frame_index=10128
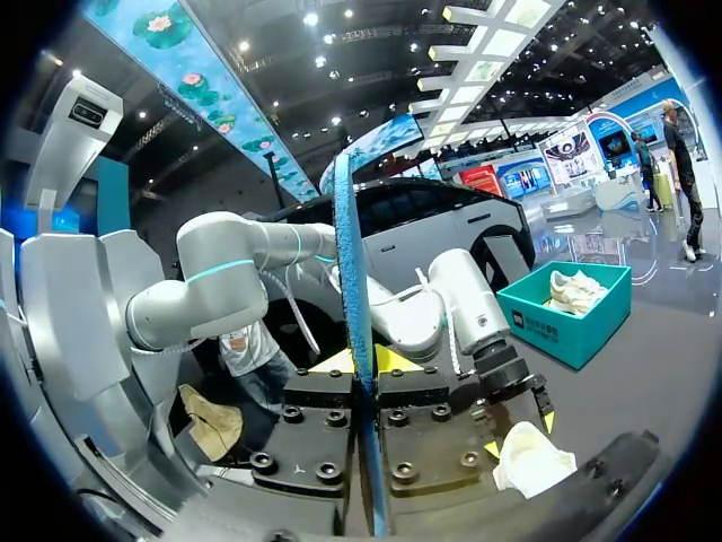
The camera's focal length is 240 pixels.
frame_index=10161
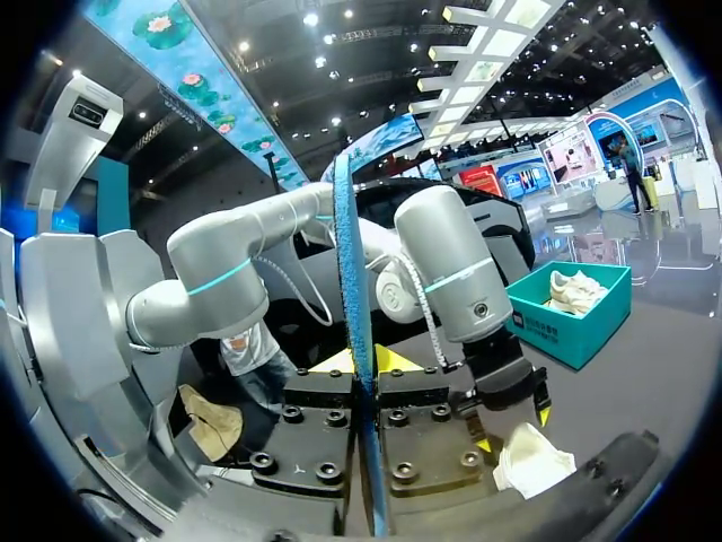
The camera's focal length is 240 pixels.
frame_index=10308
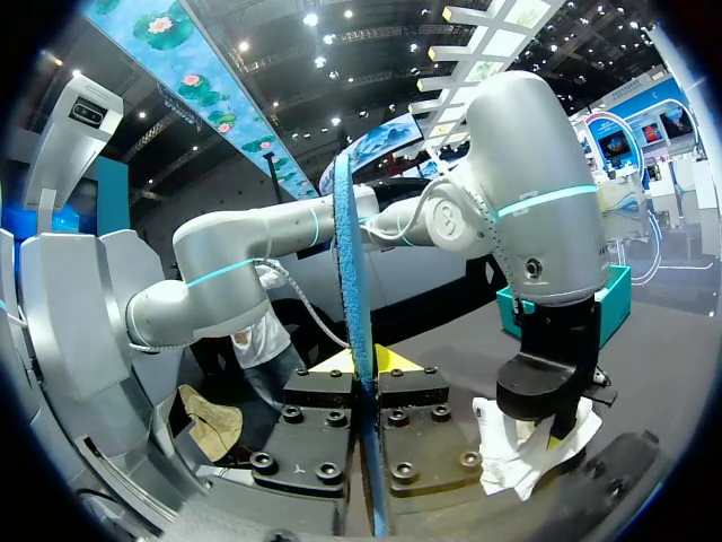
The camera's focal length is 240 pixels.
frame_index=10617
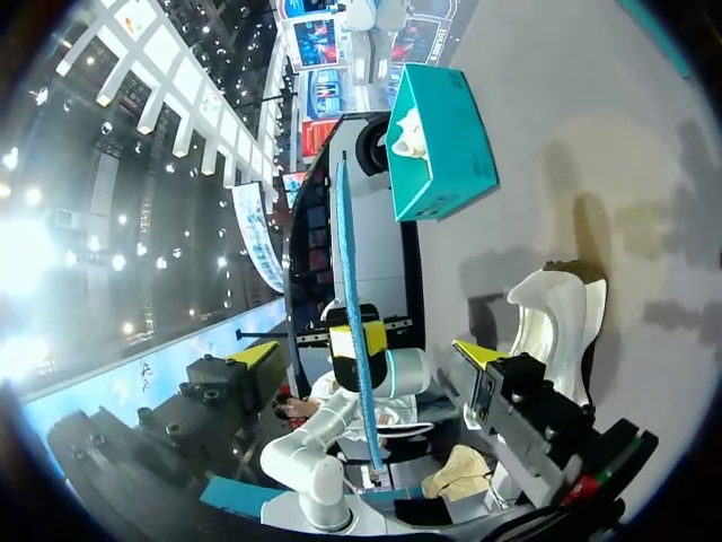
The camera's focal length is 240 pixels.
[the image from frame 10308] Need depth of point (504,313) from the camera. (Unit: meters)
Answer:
I'd estimate 0.66 m.
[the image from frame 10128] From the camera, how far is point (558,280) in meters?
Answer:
Estimated at 0.60 m.
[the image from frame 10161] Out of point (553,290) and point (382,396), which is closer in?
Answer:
Pretty sure it's point (382,396).
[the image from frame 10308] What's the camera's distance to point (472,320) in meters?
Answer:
0.88 m from the camera.
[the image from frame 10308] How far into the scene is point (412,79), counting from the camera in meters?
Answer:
The camera is 5.02 m from point (412,79).
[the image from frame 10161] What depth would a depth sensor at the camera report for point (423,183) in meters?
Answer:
The camera is 2.60 m from point (423,183).
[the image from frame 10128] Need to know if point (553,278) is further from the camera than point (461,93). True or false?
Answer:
False.
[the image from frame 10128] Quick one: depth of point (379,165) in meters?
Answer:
Point (379,165) sits about 6.54 m away.
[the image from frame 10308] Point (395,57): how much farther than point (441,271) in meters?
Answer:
Approximately 1.60 m.
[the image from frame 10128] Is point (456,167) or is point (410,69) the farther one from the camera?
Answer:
It would be point (456,167).
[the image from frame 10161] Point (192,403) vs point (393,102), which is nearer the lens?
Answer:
I'd say point (192,403).
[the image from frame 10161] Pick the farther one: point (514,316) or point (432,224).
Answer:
Point (514,316) lies farther out.
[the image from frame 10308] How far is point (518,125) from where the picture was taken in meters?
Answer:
Point (518,125) sits about 0.12 m away.
